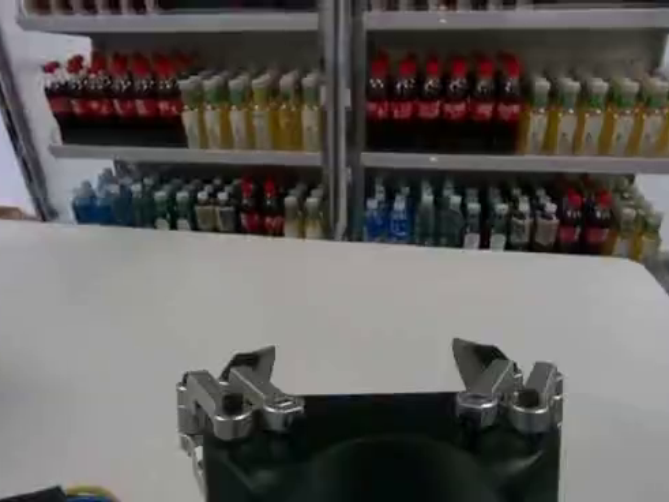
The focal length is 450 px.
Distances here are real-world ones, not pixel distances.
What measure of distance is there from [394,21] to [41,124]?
1.784 metres

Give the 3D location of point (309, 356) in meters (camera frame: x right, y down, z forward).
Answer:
(-0.023, 0.100, 0.427)

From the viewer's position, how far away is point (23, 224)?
28.62 inches

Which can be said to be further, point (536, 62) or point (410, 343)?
point (536, 62)

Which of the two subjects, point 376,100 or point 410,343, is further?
point 376,100

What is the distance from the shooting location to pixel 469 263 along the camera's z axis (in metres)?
0.578

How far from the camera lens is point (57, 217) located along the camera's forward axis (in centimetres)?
231.7

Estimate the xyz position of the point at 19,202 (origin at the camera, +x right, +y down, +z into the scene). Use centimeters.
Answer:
(-156.5, -24.0, 230.8)

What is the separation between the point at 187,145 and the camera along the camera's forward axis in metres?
1.395

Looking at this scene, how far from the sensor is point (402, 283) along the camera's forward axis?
1.770 feet

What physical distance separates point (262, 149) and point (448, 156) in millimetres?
544

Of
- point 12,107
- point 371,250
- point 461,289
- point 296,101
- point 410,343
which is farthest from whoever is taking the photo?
point 12,107

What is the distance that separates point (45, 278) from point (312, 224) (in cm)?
89.9

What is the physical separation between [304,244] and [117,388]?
31.0 cm

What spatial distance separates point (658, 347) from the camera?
16.54 inches

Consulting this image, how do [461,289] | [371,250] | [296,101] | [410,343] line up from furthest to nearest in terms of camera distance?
[296,101], [371,250], [461,289], [410,343]

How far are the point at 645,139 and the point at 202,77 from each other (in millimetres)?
1267

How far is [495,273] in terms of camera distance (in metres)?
0.554

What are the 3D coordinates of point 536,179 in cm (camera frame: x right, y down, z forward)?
(65.4, -23.1, 143.4)

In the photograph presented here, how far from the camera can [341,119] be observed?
1178 mm

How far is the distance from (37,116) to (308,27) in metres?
1.578

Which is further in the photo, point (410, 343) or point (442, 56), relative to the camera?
point (442, 56)

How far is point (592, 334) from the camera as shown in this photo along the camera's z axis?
1.445ft
